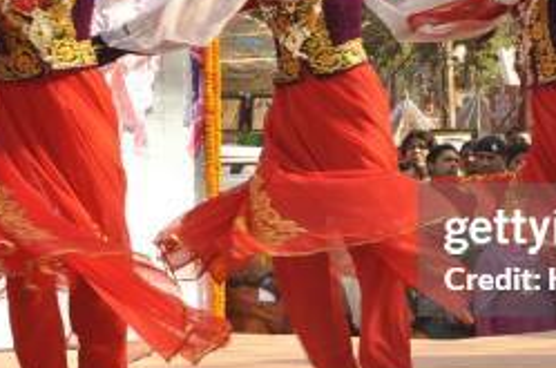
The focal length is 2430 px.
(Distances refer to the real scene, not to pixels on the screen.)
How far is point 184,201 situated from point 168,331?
4.69 metres

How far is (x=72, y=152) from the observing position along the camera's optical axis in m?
6.61

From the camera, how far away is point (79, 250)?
254 inches

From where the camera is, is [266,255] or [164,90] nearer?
[266,255]

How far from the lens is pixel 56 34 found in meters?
6.67

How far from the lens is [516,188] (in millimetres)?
7977

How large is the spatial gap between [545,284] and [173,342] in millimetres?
3594

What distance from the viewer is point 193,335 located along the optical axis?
6630 mm

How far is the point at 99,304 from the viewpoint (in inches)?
261

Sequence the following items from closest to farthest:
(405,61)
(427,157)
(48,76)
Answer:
(48,76) → (427,157) → (405,61)

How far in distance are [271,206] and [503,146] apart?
4805 millimetres

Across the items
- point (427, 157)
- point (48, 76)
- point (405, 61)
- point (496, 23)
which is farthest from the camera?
point (405, 61)

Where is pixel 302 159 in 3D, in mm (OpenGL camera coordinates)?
(73, 73, -7197)

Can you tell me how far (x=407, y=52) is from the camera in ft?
80.5

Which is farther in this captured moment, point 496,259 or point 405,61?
point 405,61

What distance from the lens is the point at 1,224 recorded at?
6.52 metres

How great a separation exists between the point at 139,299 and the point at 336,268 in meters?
0.87

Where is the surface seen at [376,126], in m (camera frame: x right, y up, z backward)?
(0.29, 0.17, -7.22)

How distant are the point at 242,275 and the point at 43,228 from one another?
496cm

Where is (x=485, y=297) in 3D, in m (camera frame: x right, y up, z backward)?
(0.89, -0.49, -10.36)

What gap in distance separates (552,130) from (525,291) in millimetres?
2680

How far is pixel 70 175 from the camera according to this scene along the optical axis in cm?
661
